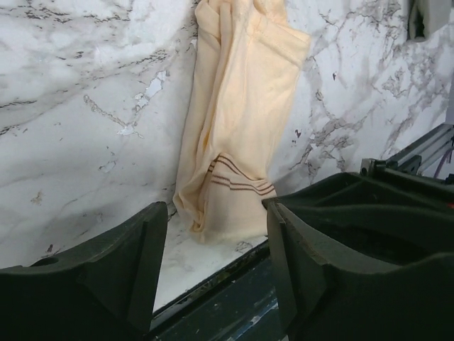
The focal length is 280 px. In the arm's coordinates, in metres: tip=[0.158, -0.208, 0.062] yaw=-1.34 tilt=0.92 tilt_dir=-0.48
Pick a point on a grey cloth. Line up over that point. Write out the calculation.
Grey cloth: at (429, 14)
Going straight down, the gripper lands at: (173, 190)
Offset right in the picture ≈ 0.359 m
Offset up in the picture ≈ 0.170 m
Picture right, in the arm's axes = (cos(yaw), sin(yaw)) = (cos(-1.34), sin(-1.34)) = (0.229, -0.973)
Picture up, in the arm's axes = (-sin(yaw), cos(yaw)) = (0.973, 0.229)
Move = offset right × picture right + offset up × picture up = 0.359 × (0.229, -0.973) + 0.170 × (0.973, 0.229) = (0.248, -0.310) m
New position = tip + move = (0.158, -0.208) + (0.248, -0.310) = (0.406, -0.518) m
Distance to move = √(0.248² + (-0.310)²) = 0.397 m
Lined up before the move (within 0.02 m)? 0.397 ≥ 0.02, so no
